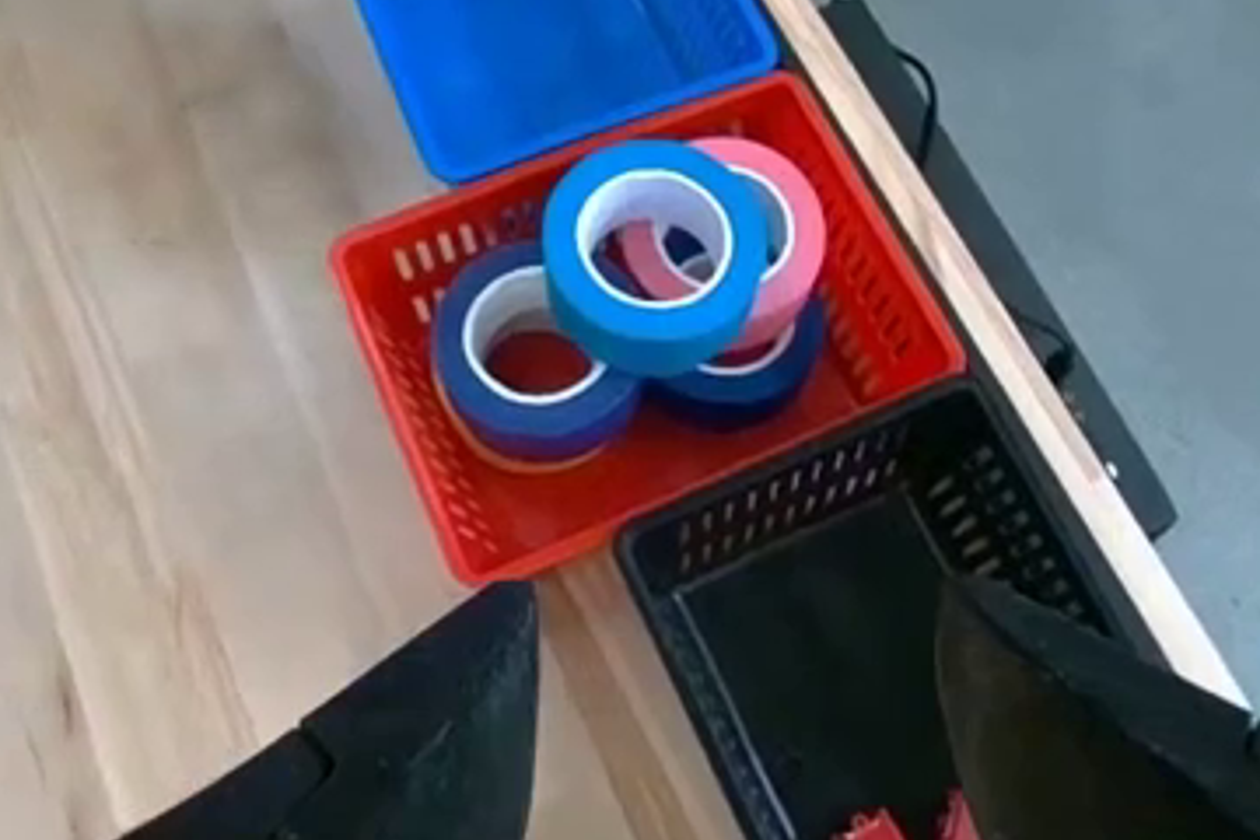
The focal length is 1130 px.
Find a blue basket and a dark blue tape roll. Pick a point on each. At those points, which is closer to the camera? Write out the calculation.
Blue basket: pixel (561, 8), depth ≈ 42.0 cm
Dark blue tape roll: pixel (722, 397), depth ≈ 34.6 cm
Depths: 34.6 < 42.0
Answer: dark blue tape roll
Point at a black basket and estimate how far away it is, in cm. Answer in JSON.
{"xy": [785, 568], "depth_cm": 34.7}
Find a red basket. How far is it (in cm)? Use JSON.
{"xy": [523, 519], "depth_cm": 35.5}
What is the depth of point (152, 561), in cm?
35.2
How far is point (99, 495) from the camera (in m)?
0.359
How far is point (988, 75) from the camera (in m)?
1.447
